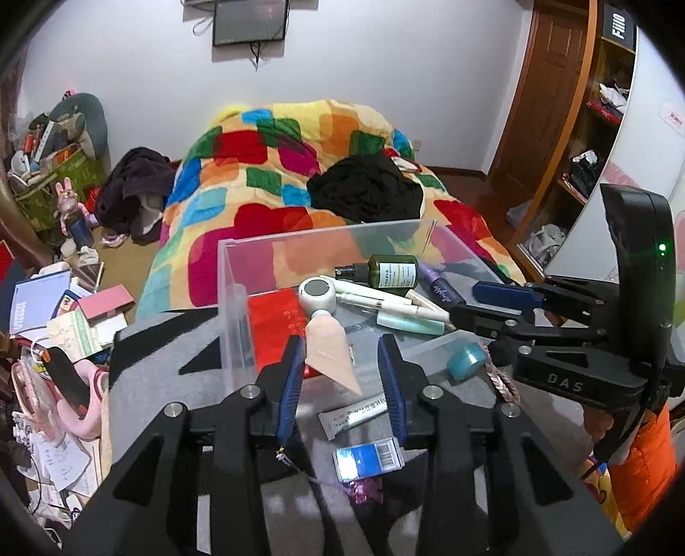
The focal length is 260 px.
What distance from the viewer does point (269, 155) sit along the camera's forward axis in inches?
26.44

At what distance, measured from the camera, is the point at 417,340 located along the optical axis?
263mm

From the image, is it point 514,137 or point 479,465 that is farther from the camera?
point 514,137

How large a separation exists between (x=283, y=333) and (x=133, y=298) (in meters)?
0.574

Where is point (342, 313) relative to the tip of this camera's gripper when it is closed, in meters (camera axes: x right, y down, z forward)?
(0.000, 0.005, 0.152)

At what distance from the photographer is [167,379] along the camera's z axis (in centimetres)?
18.9

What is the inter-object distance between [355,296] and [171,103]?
1.643 m

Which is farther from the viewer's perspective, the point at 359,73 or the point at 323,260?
the point at 359,73

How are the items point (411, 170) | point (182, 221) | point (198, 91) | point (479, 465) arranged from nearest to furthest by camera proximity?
point (479, 465) → point (182, 221) → point (411, 170) → point (198, 91)

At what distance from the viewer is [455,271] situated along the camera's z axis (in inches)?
11.56

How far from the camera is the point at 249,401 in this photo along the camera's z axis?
0.074 m

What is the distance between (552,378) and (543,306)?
94 millimetres

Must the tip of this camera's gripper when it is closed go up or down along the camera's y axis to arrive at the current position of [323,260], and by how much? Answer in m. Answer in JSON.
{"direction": "up", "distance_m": 0.052}

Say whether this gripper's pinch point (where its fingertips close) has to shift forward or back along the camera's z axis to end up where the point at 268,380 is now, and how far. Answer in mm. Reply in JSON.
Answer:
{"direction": "back", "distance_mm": 41}

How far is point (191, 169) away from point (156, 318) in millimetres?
539

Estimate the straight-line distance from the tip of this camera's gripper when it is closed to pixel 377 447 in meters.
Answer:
0.109

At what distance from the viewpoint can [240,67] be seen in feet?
3.495

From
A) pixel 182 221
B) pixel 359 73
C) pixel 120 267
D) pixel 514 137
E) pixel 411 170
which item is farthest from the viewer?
pixel 514 137

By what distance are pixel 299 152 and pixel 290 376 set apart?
0.768 metres

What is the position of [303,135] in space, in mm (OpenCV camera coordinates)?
(-125, -444, 743)

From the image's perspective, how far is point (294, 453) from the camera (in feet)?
0.550

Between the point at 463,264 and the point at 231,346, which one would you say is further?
the point at 463,264

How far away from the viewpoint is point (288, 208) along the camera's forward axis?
0.535m

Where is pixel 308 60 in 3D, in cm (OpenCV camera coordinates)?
(-20.3, -127.7, 116.0)

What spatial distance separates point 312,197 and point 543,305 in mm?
619

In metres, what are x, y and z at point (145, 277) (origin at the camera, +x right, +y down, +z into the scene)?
(-0.549, 0.005, 0.582)

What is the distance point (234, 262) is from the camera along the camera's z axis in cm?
25.3
